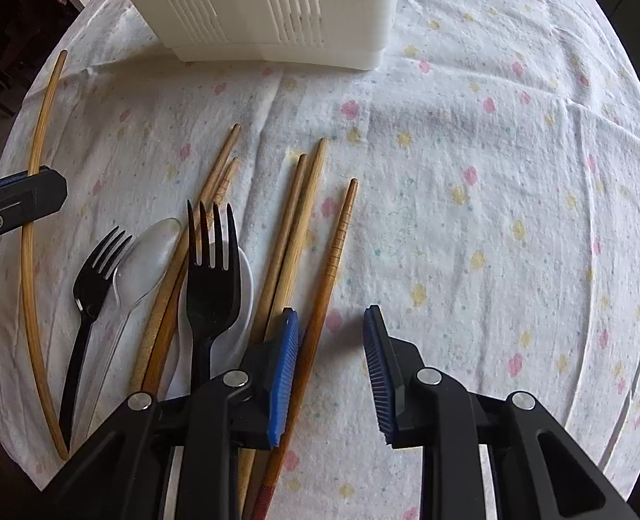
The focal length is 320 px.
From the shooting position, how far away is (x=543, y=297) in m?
0.121

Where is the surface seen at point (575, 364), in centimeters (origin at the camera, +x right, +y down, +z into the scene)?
(12.6, 5.4, 11.3)

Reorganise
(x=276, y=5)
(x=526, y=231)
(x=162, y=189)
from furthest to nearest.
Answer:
(x=162, y=189)
(x=526, y=231)
(x=276, y=5)

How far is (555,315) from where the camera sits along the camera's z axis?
0.389 feet

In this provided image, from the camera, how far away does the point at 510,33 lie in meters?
0.142

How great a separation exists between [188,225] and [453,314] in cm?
12.7

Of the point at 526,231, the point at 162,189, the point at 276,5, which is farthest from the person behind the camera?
the point at 162,189

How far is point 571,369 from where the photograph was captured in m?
0.113

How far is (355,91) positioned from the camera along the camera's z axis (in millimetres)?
143

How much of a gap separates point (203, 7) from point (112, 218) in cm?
12.2

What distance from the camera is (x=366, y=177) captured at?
0.137 meters

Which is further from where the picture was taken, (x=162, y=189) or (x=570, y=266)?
(x=162, y=189)

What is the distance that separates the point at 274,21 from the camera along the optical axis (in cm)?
11.7

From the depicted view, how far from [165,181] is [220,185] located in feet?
0.113

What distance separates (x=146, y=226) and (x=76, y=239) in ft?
0.194

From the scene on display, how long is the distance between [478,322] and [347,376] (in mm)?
61

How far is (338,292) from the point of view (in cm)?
13.2

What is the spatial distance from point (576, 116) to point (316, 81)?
157 millimetres

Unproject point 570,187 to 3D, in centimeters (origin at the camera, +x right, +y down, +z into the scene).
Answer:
(13.2, -3.6, 12.5)

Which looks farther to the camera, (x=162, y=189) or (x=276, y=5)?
(x=162, y=189)

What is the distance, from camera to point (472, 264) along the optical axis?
12.7 centimetres

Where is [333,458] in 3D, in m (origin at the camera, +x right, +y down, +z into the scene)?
(0.005, 0.089, 0.122)
